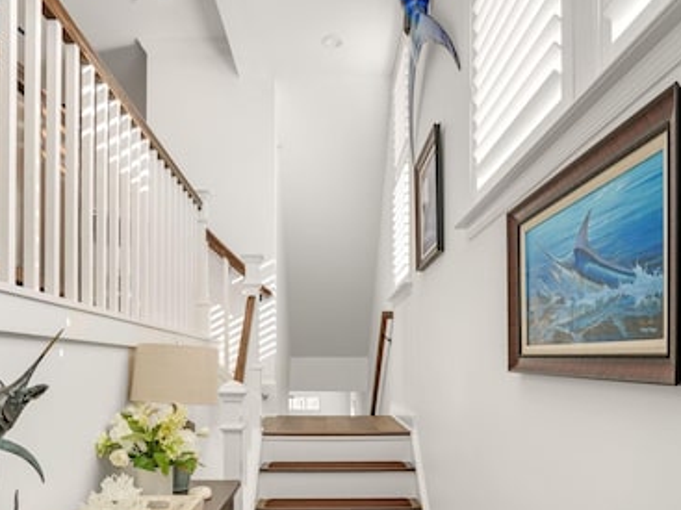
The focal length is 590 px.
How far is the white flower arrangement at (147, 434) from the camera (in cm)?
188.5
